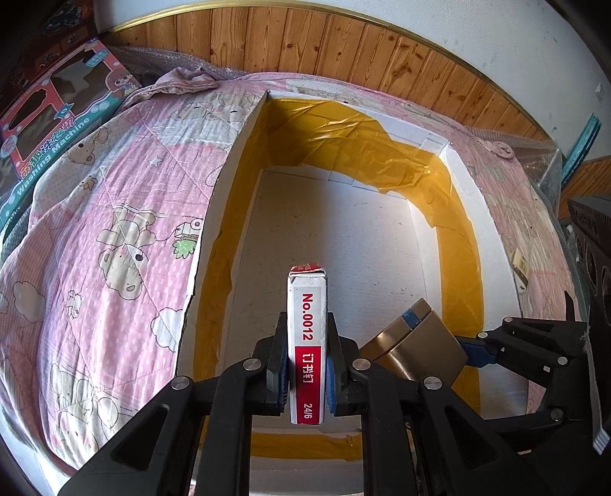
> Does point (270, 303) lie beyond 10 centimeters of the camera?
Yes
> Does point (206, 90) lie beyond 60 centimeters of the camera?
No
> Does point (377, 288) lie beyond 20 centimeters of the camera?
Yes
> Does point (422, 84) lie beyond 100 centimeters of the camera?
No
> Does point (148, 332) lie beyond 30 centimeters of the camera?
No
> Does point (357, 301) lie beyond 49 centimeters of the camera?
No
